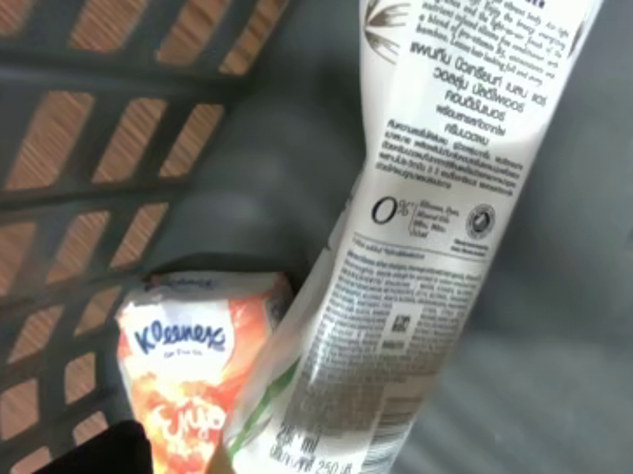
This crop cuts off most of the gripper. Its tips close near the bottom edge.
1. Do you know how far the fingertips are from the cream tube at [478, 4]?
A. 2 centimetres
B. 4 centimetres
C. 9 centimetres
C
2. Estimate the left/right move needed to align the gripper with the small packet at [199, 319].
A. left by 6 centimetres
B. right by 6 centimetres
A
